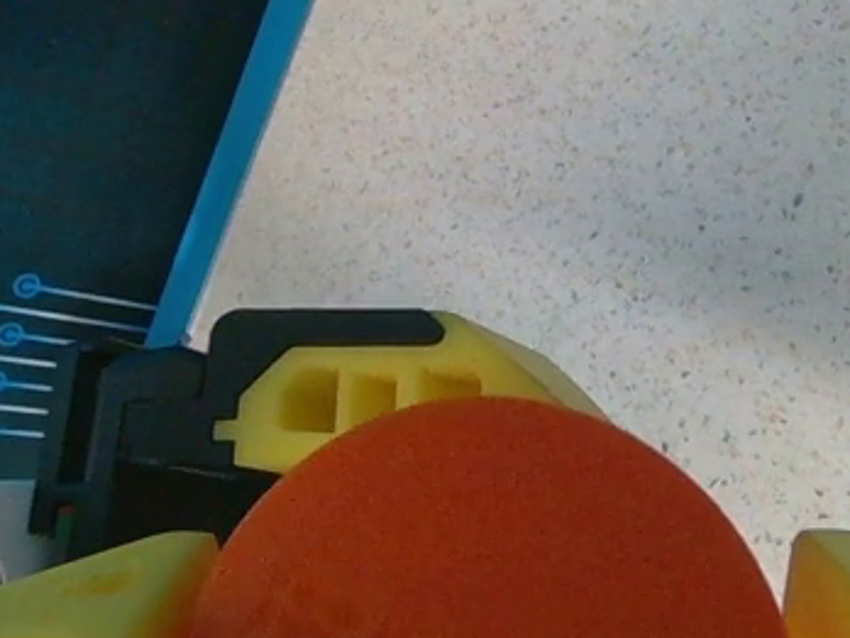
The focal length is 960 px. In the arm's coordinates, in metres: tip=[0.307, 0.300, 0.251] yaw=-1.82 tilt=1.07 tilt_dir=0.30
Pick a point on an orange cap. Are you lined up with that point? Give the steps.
Orange cap: pixel (475, 609)
Spot straight below the gripper: (503, 580)
Error right in the image ~ 0.008 m (measured in the arm's xy plane; from this camera angle, the point appears left of the landing spot)
Error up in the image ~ -0.003 m
Image right, in the arm's axes = (cos(yaw), sin(yaw)) = (cos(-1.82), sin(-1.82)) = (-0.247, -0.969)
Image up, in the arm's axes = (-sin(yaw), cos(yaw)) = (0.969, -0.247)
Move = error right * image right + error up * image up = 0.008 * (-0.247, -0.969) + (-0.003) * (0.969, -0.247) = (-0.005, -0.007) m
Target = tip + move = (0.307, 0.300) + (-0.005, -0.007) = (0.302, 0.293) m
Length of the move = sqrt((-0.005)**2 + (-0.007)**2) = 0.009 m
Lined up (within 0.02 m)? 0.009 < 0.02, so yes
